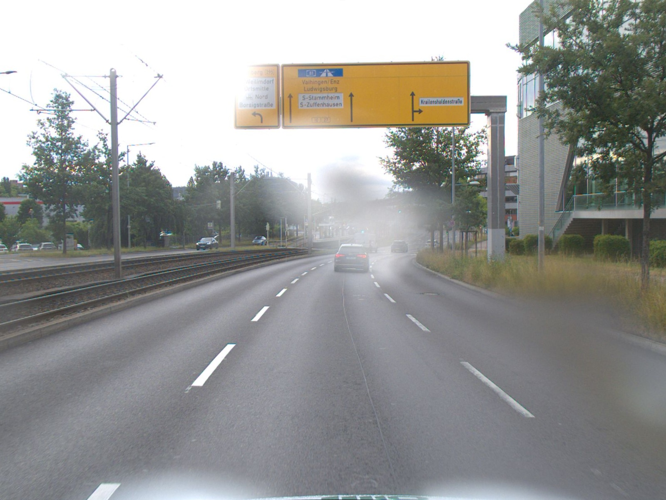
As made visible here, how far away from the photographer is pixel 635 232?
4439 centimetres

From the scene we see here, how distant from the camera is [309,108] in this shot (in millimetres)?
28563

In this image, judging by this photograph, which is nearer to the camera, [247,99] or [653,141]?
[653,141]

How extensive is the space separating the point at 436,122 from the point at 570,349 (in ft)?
63.3

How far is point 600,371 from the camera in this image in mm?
8522

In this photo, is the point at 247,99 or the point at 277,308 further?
the point at 247,99

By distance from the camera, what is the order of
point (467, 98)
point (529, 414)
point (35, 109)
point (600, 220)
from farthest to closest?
1. point (600, 220)
2. point (467, 98)
3. point (35, 109)
4. point (529, 414)

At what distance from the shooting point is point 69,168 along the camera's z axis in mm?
56171

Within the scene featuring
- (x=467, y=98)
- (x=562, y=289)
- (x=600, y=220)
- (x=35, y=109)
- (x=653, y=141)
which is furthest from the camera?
(x=600, y=220)

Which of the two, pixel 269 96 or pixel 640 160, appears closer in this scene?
pixel 640 160

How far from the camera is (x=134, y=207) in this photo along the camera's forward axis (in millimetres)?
69617

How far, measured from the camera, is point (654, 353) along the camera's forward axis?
10015 millimetres

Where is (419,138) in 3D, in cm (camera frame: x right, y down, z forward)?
(600, -738, 4650)

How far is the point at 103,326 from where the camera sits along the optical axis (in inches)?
462

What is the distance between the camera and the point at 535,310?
1619 cm

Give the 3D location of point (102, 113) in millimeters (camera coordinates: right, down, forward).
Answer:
(-8871, -4995, 25895)

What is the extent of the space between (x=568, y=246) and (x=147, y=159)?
171 ft

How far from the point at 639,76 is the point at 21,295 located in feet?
51.2

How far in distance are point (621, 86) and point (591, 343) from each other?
5906mm

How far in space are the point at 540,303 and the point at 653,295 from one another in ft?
10.2

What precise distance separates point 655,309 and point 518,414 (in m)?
6.33

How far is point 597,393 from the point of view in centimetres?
729

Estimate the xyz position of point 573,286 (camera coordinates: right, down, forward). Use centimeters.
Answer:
(591, 86, 1645)
